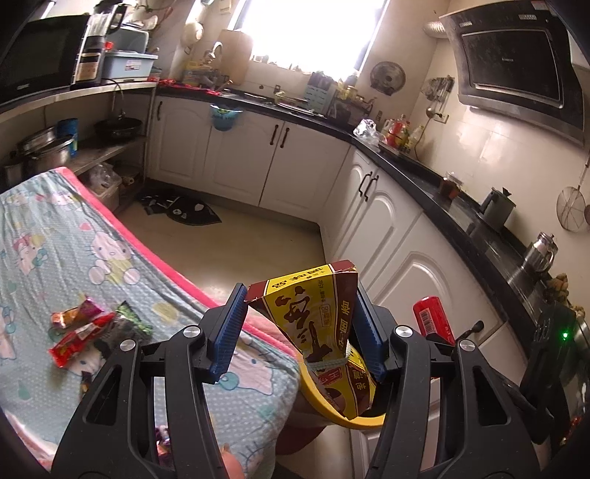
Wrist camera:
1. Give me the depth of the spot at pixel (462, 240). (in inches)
14.8 in.
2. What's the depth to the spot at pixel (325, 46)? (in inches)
54.4 in.
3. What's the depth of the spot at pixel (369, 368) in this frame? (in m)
0.076 m.
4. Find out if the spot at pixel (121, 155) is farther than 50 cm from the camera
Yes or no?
Yes.
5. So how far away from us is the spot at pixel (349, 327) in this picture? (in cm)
10.6 cm.
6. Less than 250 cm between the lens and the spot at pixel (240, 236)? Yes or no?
Yes.
